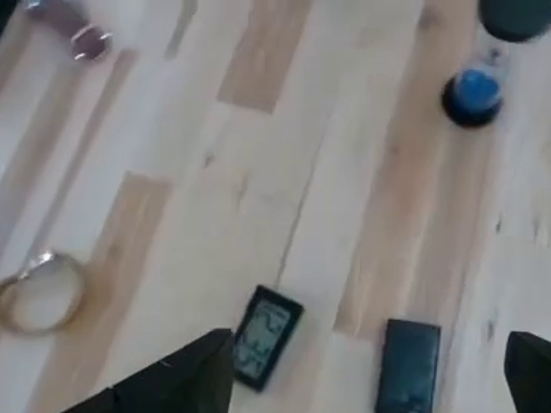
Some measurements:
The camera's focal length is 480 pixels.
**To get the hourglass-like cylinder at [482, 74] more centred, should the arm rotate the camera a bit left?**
no

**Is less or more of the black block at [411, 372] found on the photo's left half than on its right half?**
less

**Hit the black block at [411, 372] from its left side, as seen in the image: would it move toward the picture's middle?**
no

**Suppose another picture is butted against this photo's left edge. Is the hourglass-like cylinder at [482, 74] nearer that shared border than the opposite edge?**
no

